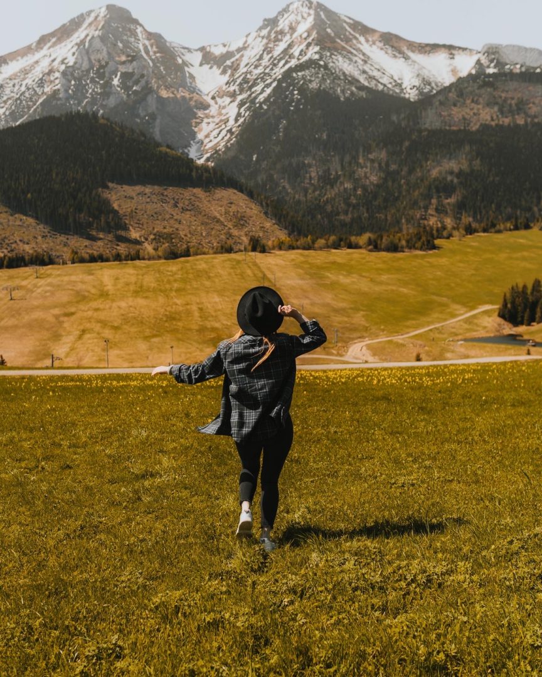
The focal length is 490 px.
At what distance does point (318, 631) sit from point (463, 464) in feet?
27.1

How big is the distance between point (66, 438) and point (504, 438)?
1333 centimetres

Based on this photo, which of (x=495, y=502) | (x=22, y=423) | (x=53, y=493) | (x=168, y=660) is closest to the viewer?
(x=168, y=660)

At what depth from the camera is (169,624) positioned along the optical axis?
5277 millimetres

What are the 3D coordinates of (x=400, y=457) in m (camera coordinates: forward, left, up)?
(12.98, -3.46, -3.17)

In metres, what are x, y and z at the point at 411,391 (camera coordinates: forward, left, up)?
(22.42, -6.49, -2.44)

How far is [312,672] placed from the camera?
173 inches

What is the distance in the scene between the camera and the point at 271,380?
7.75 m

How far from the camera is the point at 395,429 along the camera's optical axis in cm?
1612

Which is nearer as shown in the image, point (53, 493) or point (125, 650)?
point (125, 650)

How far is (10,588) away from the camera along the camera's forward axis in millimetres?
6312

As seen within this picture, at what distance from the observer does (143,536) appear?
802 cm

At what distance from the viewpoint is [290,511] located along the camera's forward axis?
920 cm

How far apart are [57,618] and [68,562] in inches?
64.5

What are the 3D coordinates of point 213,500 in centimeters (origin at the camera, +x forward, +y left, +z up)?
(1002, 118, -334)

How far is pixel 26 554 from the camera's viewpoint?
746cm

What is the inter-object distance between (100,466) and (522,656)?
10635 mm

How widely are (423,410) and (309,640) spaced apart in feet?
49.1

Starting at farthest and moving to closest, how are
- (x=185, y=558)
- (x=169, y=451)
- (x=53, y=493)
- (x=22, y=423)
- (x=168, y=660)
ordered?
1. (x=22, y=423)
2. (x=169, y=451)
3. (x=53, y=493)
4. (x=185, y=558)
5. (x=168, y=660)

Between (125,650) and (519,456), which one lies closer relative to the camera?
(125,650)

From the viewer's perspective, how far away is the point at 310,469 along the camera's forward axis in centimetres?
1222

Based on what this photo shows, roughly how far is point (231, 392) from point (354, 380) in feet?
70.5

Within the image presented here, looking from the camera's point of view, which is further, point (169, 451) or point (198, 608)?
point (169, 451)
